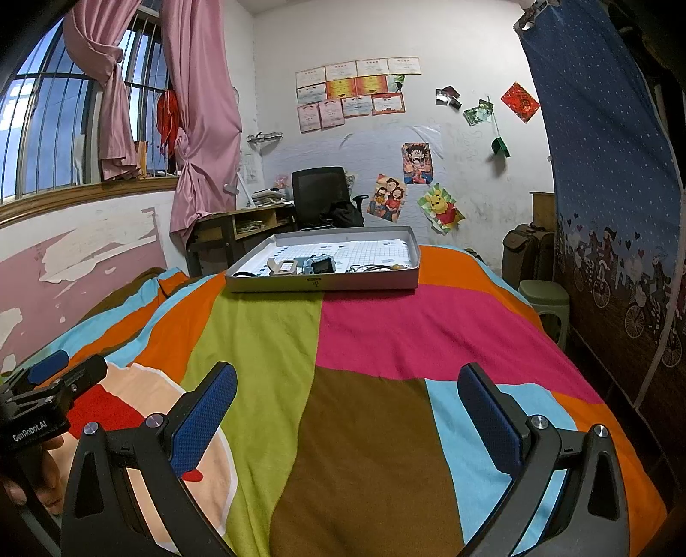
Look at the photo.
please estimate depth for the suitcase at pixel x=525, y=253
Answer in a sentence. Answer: Looking through the camera, the suitcase at pixel x=525, y=253 is about 106.8 cm away.
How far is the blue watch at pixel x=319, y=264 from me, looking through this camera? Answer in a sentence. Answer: From the viewpoint of this photo, the blue watch at pixel x=319, y=264 is 43.8 cm away.
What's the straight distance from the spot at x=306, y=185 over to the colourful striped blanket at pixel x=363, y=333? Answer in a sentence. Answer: The straight-line distance between the spot at x=306, y=185 and the colourful striped blanket at pixel x=363, y=333 is 190.0 cm.
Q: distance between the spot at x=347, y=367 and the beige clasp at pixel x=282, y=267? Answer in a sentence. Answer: Going straight from the spot at x=347, y=367 to the beige clasp at pixel x=282, y=267 covers 22.1 cm.
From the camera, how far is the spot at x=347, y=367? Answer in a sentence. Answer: The spot at x=347, y=367 sits 33.3 cm from the camera.
